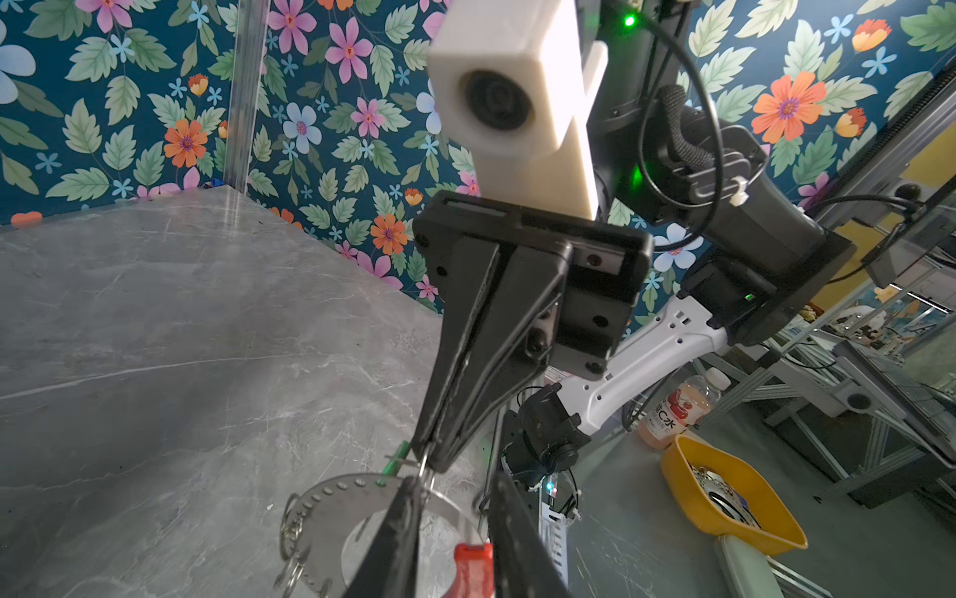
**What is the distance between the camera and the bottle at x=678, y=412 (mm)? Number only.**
664

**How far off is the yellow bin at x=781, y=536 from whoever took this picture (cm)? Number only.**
62.1

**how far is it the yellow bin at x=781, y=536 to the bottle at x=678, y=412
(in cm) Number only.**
26.5

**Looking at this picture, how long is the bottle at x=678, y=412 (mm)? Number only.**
197

